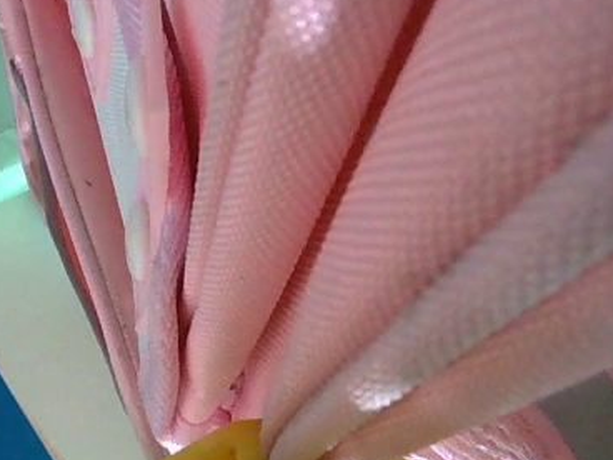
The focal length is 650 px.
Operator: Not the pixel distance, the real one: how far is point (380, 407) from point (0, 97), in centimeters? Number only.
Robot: 52.2
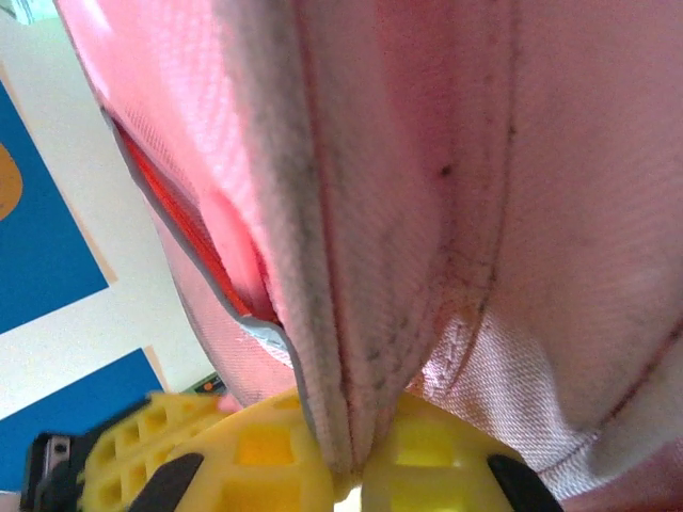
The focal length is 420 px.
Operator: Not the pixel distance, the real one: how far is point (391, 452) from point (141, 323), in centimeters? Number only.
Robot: 73.8
